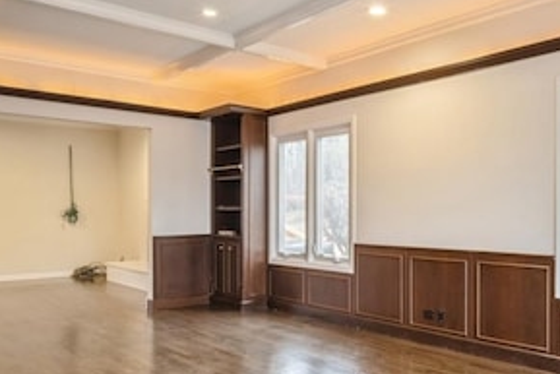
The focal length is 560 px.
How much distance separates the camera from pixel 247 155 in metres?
7.70

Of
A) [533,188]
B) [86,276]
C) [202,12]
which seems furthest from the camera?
[86,276]

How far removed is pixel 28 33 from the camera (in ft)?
21.1

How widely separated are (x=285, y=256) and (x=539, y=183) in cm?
389

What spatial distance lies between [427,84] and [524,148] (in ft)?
4.48

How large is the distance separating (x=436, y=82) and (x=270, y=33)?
1.66m

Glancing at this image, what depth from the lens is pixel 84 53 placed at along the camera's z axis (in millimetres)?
7086

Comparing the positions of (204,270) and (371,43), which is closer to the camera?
(371,43)

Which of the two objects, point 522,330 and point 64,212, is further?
point 64,212

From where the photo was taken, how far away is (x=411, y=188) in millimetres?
5594

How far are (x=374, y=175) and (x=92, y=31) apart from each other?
3.17m

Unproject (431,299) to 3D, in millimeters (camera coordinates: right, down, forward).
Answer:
(1497, 1105, 5287)

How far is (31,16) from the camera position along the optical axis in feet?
19.1

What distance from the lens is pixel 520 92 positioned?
14.7ft

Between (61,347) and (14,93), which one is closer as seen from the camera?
(61,347)

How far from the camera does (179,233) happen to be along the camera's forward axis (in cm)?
820

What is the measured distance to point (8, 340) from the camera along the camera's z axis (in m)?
6.18

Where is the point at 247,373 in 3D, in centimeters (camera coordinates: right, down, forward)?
(-22, 149, 458)

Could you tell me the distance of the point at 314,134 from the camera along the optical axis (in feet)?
23.1

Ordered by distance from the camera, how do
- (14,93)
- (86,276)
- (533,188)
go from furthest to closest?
1. (86,276)
2. (14,93)
3. (533,188)

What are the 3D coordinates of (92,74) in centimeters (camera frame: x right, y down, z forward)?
(-222, -138, 774)

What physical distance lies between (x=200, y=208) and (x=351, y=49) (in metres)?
3.33

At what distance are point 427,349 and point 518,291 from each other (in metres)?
1.13
